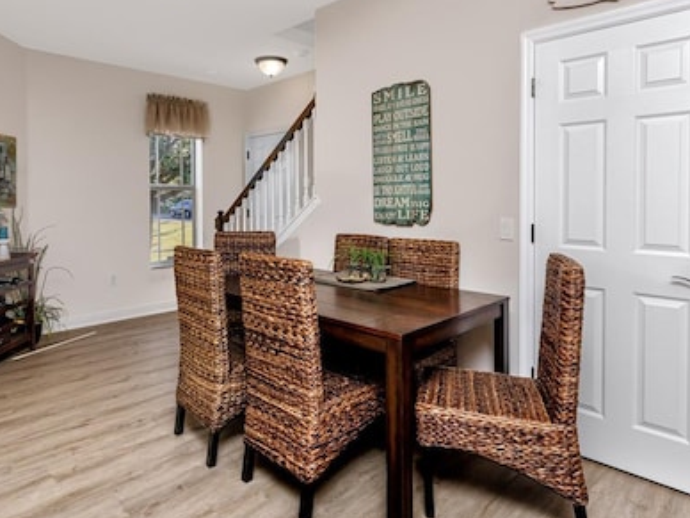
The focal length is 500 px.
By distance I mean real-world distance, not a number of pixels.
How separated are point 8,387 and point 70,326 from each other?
1.73 meters

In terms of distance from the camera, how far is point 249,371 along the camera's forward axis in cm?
210

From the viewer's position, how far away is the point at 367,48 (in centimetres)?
337

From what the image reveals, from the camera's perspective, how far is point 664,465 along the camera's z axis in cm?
230

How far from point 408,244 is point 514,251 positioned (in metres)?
0.61

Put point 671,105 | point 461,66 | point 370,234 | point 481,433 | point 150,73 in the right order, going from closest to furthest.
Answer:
point 481,433, point 671,105, point 461,66, point 370,234, point 150,73

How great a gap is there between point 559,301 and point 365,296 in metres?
0.93

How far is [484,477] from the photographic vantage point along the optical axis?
92.1 inches

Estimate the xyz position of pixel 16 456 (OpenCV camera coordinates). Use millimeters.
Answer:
(-1636, 981, 2354)

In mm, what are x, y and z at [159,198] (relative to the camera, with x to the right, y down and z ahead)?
(-2226, -722, 5730)

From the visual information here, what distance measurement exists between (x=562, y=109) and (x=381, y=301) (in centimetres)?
129

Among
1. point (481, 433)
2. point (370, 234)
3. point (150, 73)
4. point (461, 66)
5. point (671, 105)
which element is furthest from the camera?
point (150, 73)

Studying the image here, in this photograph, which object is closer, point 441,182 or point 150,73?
point 441,182

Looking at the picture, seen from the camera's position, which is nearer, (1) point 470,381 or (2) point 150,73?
(1) point 470,381

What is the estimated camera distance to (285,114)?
588 centimetres

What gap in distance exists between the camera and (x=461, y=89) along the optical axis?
9.51 feet

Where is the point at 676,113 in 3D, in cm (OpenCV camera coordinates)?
(137, -61, 219)

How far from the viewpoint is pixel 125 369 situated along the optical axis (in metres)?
3.68

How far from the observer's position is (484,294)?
8.99 feet

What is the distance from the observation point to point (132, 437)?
8.53 feet

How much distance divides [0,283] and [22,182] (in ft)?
3.85

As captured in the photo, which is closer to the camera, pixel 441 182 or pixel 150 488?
pixel 150 488

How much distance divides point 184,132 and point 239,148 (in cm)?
87
